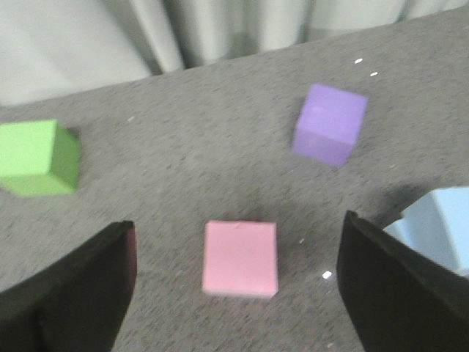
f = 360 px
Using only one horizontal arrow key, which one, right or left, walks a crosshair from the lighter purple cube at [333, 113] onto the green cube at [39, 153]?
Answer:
left
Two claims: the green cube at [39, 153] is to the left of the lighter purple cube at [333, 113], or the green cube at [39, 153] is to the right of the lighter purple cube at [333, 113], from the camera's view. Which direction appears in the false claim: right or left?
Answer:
right
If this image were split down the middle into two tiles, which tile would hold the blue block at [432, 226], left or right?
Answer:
right
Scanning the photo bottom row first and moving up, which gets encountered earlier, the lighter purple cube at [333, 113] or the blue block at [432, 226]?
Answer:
the blue block
